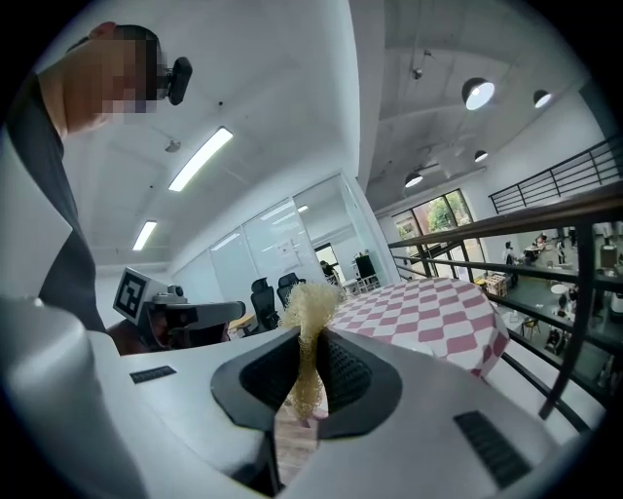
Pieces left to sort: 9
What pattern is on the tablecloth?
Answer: It has a pink and white checkered pattern.
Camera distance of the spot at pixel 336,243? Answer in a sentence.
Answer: The camera sees the spot at pixel 336,243 at a depth of 4.78 m.
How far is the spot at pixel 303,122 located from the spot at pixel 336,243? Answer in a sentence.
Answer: Between the spot at pixel 303,122 and the spot at pixel 336,243, the distance is 3.49 m.
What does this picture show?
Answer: A gripper holds a pale yellow, frizzy tuft of material in a bright indoor space with a railing, while a person stands to the left.
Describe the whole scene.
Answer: This is a fisheye view of a white-walled indoor space with ceiling lights, glass partitions and dark office chairs. A person in dark clothing with something strapped to their head stands on the left, and a covered table is on the right beside a dark railing. Beyond the railing is a lower floor with furniture and large windows.
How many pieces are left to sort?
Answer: 9 pieces
